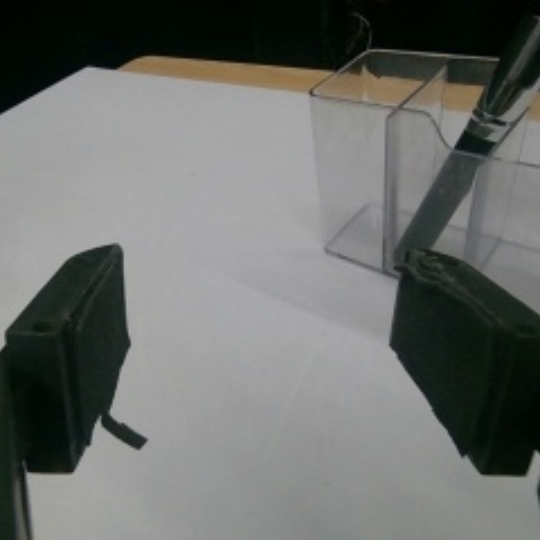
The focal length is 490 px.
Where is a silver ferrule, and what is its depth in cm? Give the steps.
Position in the image: (538, 41)
Edge pixels: (497, 67), (536, 89)
Size in the image = √((536 - 497)² + (89 - 67)²) = 45 px
Real size ≈ 1.9 cm
Distance from the camera = focal length × real size / size in the image = 490 × 1.9 / 45 = 20.7 cm
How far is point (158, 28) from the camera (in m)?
1.342
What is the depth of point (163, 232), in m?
0.350
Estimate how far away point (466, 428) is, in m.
0.079
